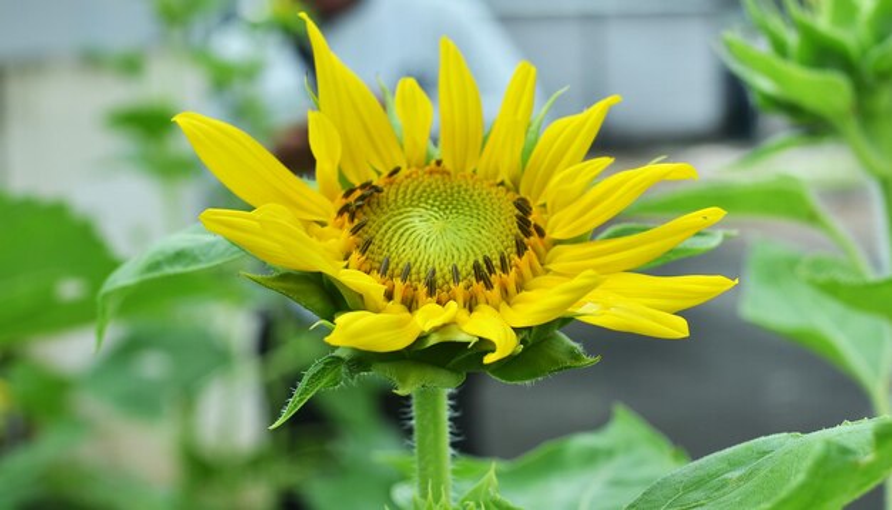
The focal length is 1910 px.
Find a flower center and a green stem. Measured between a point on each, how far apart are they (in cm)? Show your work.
Flower center: at (441, 235), depth ≈ 50.0 cm
Green stem: at (432, 443), depth ≈ 48.4 cm
Gap in the image plane ≈ 5.3 cm
Depth gap = 50.0 - 48.4 = 1.6 cm
Total distance = √(gap in the image plane² + depth gap²) = √(5.3² + 1.6²) = 5.5 cm
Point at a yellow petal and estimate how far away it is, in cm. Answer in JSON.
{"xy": [629, 247], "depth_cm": 47.3}
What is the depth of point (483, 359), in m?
0.448
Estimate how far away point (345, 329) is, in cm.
44.1
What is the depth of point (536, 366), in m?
0.457
